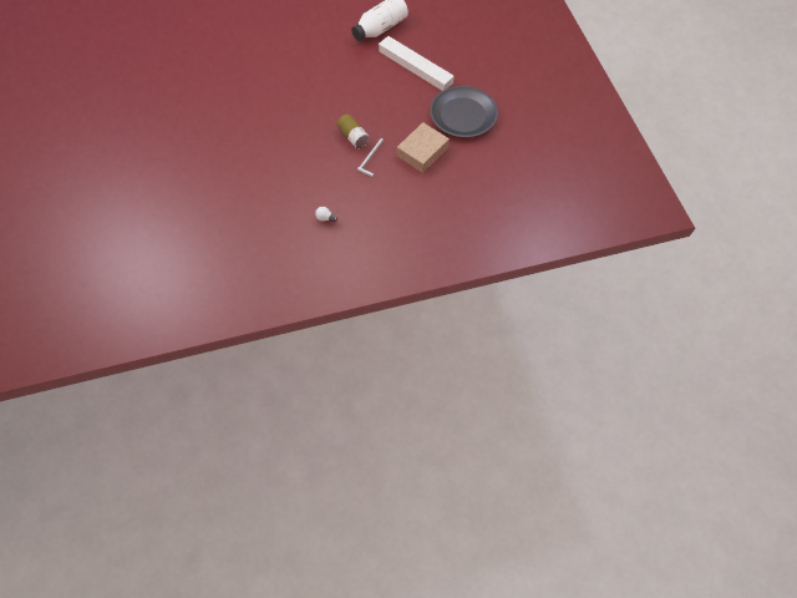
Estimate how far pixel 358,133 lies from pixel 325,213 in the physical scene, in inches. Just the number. 7.0
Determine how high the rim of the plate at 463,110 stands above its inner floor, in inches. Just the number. 0.4
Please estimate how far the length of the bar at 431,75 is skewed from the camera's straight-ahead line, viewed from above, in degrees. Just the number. 49
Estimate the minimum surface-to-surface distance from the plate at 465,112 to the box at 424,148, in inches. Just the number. 0.7
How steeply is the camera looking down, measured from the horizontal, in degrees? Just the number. 63
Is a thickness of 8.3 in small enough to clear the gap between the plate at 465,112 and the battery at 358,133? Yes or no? no
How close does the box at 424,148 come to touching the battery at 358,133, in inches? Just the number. 2.3
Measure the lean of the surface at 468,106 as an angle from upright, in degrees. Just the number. 90
